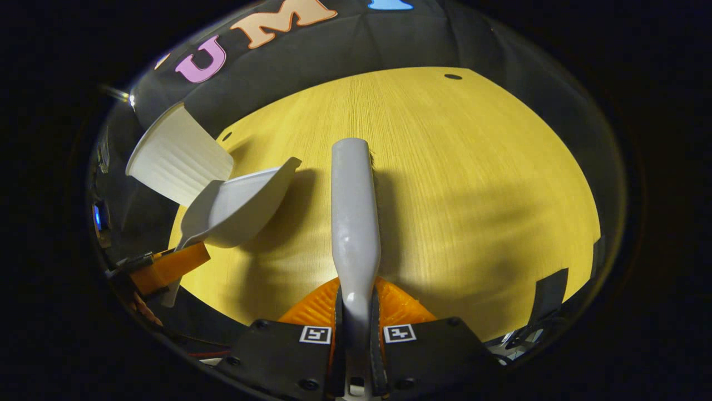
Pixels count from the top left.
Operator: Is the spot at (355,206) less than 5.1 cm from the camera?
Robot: nope
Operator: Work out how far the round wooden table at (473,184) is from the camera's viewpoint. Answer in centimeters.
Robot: 16.3 cm
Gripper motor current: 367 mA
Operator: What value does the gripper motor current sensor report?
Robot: 367 mA
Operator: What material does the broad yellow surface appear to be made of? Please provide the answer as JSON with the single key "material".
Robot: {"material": "wood"}
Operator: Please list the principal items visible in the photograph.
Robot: Cup, grey scoop, grey-handled tool, grippers, table, letters
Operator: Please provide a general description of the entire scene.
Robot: A wide-angle view shows a gripper with orange fingers holding a grey-handled tool over a yellow wood-grain table. To the left, a pale ribbed cup is tilted beside a grey scoop, near another orange-fingered gripper. Colourful letters are displayed on a dark background beyond the table.
